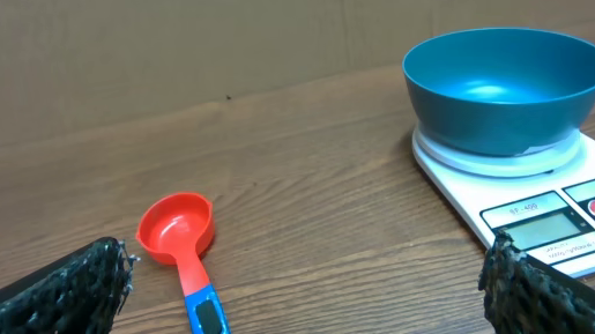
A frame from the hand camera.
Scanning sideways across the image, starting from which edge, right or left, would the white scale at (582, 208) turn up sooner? Right.
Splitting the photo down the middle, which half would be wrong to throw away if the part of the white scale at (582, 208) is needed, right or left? Right.
